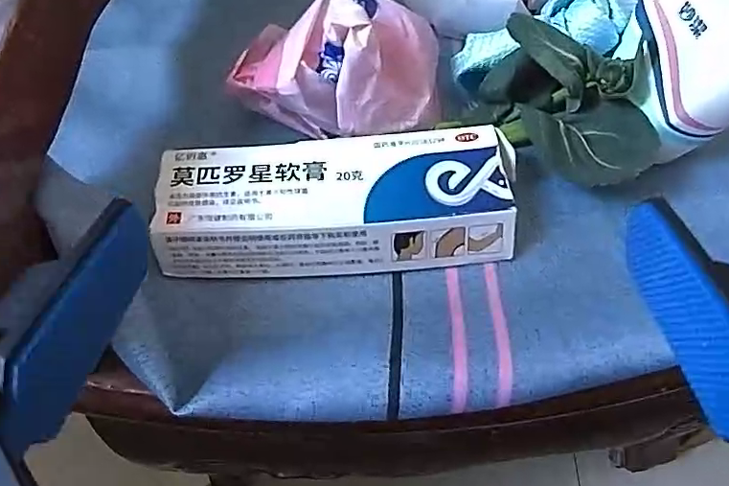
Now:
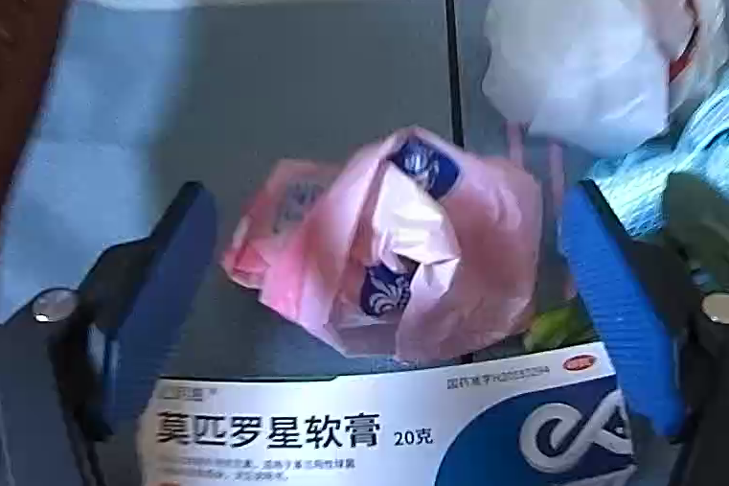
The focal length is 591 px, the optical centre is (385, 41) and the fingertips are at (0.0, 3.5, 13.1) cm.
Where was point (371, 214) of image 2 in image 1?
[321, 21]
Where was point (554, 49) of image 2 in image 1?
out of view
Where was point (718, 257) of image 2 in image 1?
[556, 64]
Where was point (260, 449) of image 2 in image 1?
[242, 184]
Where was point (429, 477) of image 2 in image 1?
[360, 201]
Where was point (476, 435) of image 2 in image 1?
[394, 176]
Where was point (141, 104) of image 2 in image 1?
[170, 26]
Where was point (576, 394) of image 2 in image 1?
[466, 156]
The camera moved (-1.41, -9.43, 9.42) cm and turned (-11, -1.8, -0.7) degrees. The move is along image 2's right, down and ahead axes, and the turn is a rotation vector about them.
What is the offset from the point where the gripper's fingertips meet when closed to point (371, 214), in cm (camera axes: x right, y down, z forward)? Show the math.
In image 1: (321, 21)
Lens distortion: small
With the camera's turn undone = (321, 21) rotated by (11, 1.8, 0.7) degrees = (339, -95)
Shift in y = -95 - 214 = -309 px
Pixels from centre = -95 - 41 = -136 px
Depth = (focal length * move down - pixels from centre * move ahead) / shift = (591 * (-9.43) - (-136) * 9.42) / (-309) = (-5573.13 - (-1281.12)) / (-309) = -4292.01 / (-309) = 13.9 cm
Right of the camera = (x - centre x) * depth / focal length = (371 - 385) * 13.9 / 591 = -0.3 cm
Down from the camera = (y - centre y) * depth / focal length = (214 - 41) * 13.9 / 591 = 4.1 cm
From the fingertips = (right, down, depth) - fingertips = (-0.3, 4.1, 13.9) - (0.0, 3.5, 13.1) = (-0.3, 0.6, 0.8) cm
Would the fingertips close on that exact spot? maybe
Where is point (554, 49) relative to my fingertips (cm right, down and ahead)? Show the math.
In image 1: out of view, so can't triangulate
Depth by eye ≈ 17.3 cm
Right of the camera ≈ 5.1 cm
Down from the camera ≈ 0.2 cm
From the fingertips = (right, down, depth) - fingertips = (5.1, 0.2, 17.3) - (0.0, 3.5, 13.1) = (5.1, -3.3, 4.2) cm
Would the fingertips close on that exact spot? no
